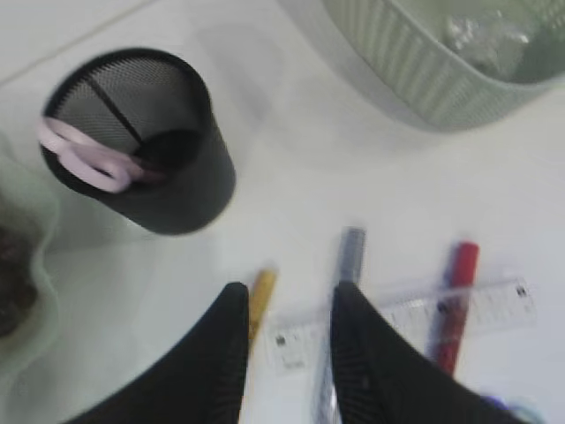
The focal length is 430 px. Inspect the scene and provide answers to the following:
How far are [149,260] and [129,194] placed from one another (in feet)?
0.343

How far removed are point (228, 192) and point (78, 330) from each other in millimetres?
130

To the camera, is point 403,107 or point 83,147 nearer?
point 83,147

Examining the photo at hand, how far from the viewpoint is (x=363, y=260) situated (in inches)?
11.35

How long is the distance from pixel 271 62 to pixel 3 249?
8.56 inches

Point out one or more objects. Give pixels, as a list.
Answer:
- black mesh pen holder (142,142)

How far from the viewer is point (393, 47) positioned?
26.6 cm

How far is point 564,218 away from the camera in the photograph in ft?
0.961

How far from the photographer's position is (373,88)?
324 mm

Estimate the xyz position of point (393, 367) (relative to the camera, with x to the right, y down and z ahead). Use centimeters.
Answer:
(2.0, 3.0, 7.7)

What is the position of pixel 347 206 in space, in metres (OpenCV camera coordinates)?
(0.045, 0.006, 0.300)

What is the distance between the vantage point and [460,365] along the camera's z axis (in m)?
0.270

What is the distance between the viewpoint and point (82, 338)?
0.918 ft

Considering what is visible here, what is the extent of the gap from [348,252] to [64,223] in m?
0.194

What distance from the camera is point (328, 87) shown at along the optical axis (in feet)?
1.069

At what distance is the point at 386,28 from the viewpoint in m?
0.259

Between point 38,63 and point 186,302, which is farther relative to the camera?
point 38,63

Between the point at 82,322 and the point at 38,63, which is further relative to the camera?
the point at 38,63
